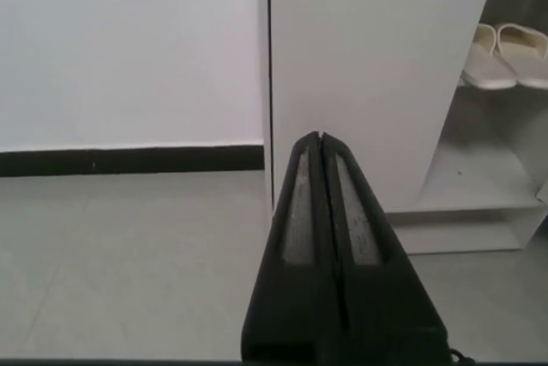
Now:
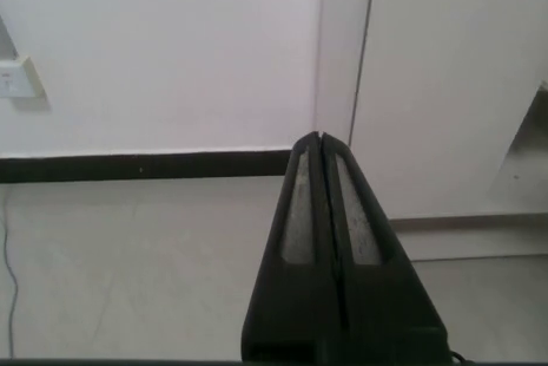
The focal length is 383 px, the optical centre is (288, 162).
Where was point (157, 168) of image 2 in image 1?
[108, 164]
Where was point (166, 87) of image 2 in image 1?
[111, 83]
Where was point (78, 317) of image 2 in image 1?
[15, 312]
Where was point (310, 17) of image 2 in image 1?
[250, 11]
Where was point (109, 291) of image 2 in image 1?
[49, 286]
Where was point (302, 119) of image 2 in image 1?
[251, 116]
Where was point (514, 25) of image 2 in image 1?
[424, 18]
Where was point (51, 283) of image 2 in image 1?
out of view
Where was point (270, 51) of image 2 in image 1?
[212, 46]
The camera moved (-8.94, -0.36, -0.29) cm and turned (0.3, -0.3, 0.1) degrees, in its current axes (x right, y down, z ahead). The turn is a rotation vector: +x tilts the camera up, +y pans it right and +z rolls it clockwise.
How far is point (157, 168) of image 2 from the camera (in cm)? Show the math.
Match in image 1: (108, 164)
Lens distortion: small
Corrected for the turn = (108, 164) rotated by (-0.3, 0.3, -0.1) degrees = (110, 166)
Shift in x = 110 - 157 = -47 px
Pixels from centre = 110 - 288 = -178 px
Depth = (focal length * move right - pixels from centre * move ahead) / shift = (383 * (-8.94) - (-178) * (-0.29)) / (-47) = (-3424.02 - 51.62) / (-47) = -3475.64 / (-47) = 73.9 cm
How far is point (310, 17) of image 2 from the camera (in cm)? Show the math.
Match in image 1: (250, 11)
Lens distortion: small
Corrected for the turn = (250, 11) rotated by (-0.3, 0.3, -0.1) degrees = (252, 13)
Shift in x = 252 - 310 = -58 px
Pixels from centre = 252 - 288 = -36 px
Depth = (focal length * move right - pixels from centre * move ahead) / shift = (383 * (-8.94) - (-36) * (-0.29)) / (-58) = (-3424.02 - 10.44) / (-58) = -3434.46 / (-58) = 59.2 cm
